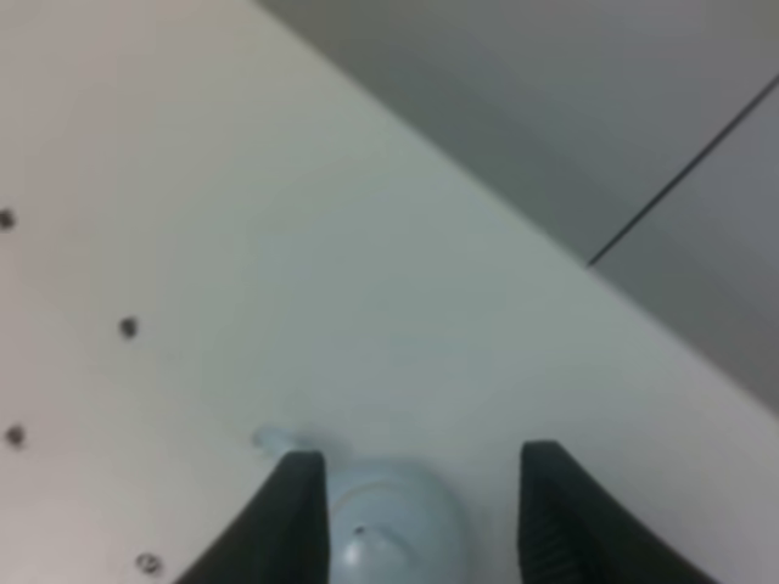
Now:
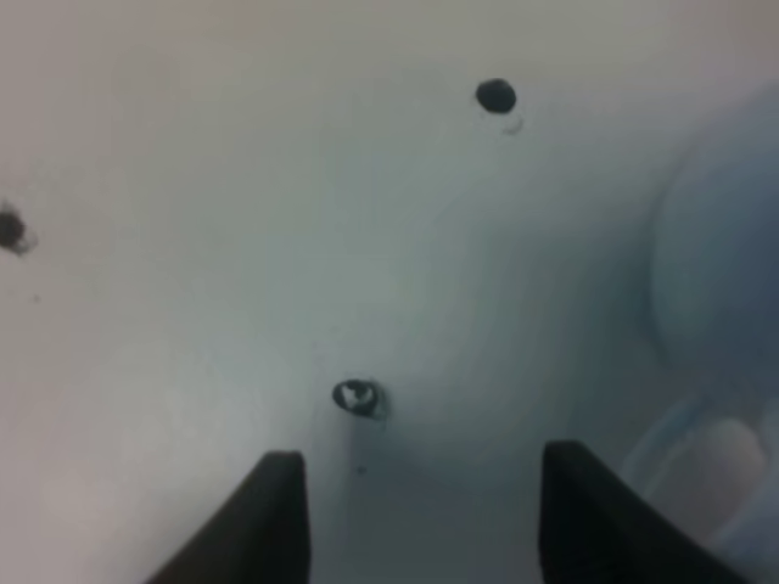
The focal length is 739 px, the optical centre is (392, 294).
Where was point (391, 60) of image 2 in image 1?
[192, 405]
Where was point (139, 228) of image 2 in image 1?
[48, 453]
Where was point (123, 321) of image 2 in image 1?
[24, 495]
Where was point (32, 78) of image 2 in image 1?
[26, 373]
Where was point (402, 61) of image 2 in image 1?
[196, 407]
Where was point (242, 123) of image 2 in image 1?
[113, 417]
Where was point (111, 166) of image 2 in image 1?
[46, 421]
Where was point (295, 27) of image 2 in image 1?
[153, 380]
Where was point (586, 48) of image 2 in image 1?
[281, 422]
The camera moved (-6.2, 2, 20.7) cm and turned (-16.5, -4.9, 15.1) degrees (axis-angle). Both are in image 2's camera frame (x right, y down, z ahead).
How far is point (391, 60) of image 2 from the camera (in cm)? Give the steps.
Same point in image 1: (192, 405)
Lens distortion: small
Corrected for the turn = (192, 405) rotated by (16.5, 4.9, -15.1) degrees = (267, 232)
Disparity in y = 232 − 60 = 172 px
Pixels from centre = 232 − 294 = -62 px
Depth = (focal length × move down − pixels from centre × move ahead) / disparity = (739 × 2 − (-62) × 20.7) / 172 = (1478 − (-1283.4)) / 172 = 2761.4 / 172 = 16.1 cm
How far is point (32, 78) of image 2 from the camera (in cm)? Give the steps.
Same point in image 1: (26, 373)
Lens distortion: small
Corrected for the turn = (26, 373) rotated by (16.5, 4.9, -15.1) degrees = (107, 243)
Disparity in y = 243 − 78 = 165 px
Pixels from centre = 243 − 294 = -51 px
Depth = (focal length × move down − pixels from centre × move ahead) / disparity = (739 × 2 − (-51) × 20.7) / 165 = (1478 − (-1055.7)) / 165 = 2533.7 / 165 = 15.4 cm
